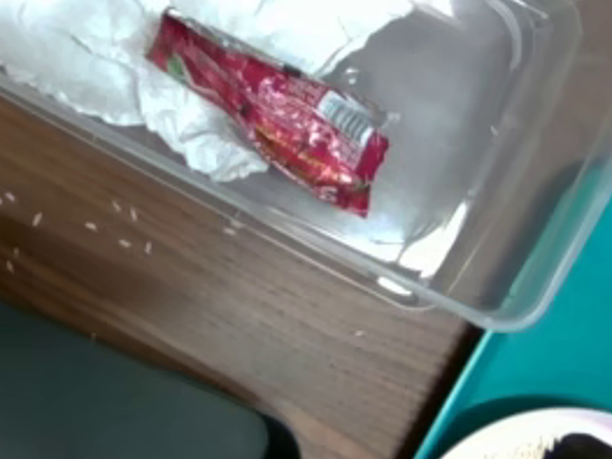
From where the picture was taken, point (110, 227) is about 39.3 cm away.
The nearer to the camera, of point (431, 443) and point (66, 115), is point (66, 115).
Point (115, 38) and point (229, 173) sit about 8.9 cm from each other.
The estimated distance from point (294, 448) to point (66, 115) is 21.2 cm.
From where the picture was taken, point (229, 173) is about 38.5 cm away.
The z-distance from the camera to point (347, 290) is 41.6 cm.
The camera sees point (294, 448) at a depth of 41.0 cm.
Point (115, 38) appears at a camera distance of 36.7 cm.
